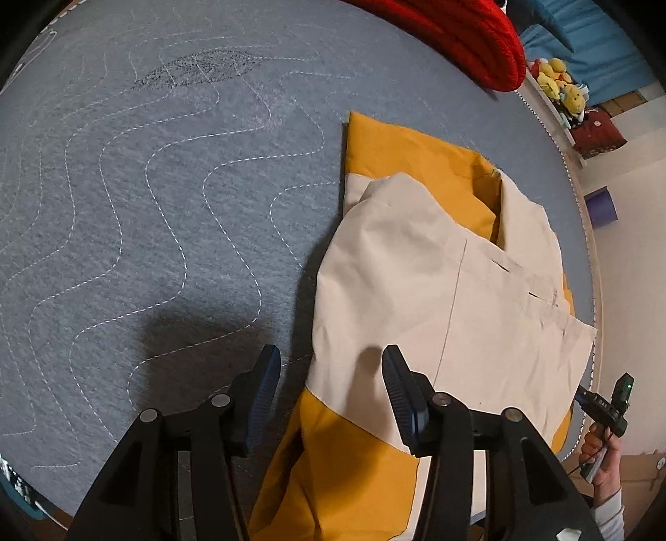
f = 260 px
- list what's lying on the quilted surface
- beige-and-mustard garment, red knitted item
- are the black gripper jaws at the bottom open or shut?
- open
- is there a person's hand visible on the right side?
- Yes, a hand is holding a black device at the lower right.
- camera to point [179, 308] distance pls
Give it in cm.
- 13.6 centimetres
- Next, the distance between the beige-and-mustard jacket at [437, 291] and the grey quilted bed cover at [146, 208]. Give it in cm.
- 20.4 centimetres
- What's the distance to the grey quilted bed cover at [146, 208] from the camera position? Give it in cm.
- 13.4 centimetres
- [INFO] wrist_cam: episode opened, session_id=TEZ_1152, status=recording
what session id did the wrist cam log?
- The session id is TEZ_1152.
